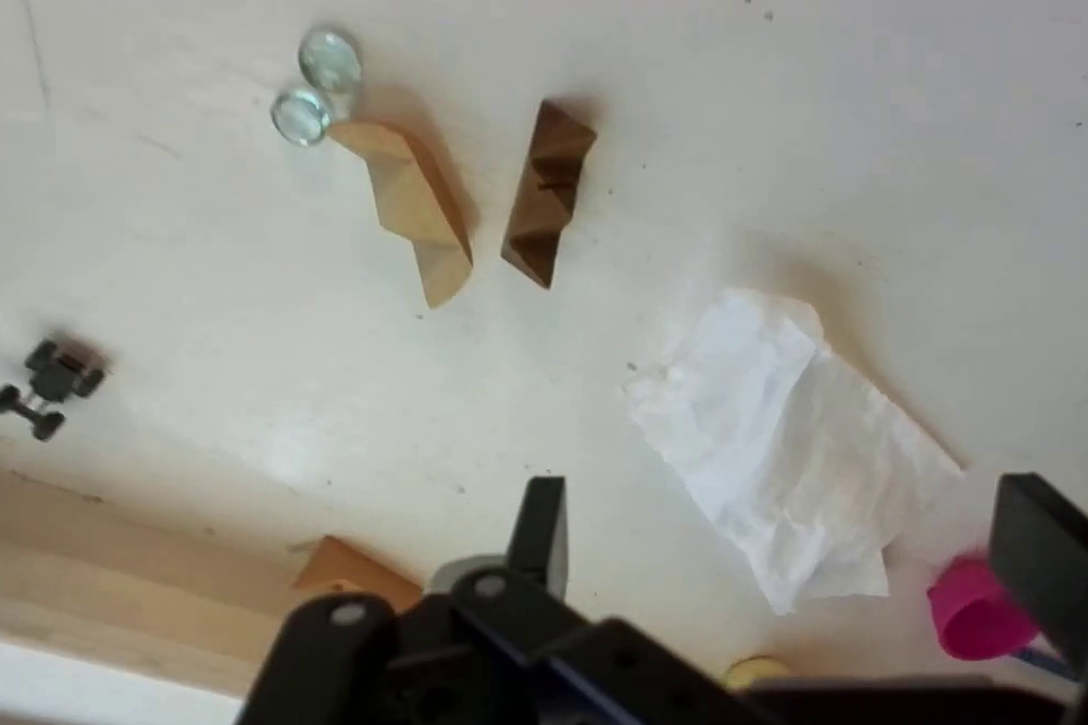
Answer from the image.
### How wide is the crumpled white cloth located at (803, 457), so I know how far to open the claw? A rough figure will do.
Close to 10 centimetres.

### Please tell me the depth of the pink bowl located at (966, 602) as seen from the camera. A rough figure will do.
Roughly 42 centimetres from the viewpoint.

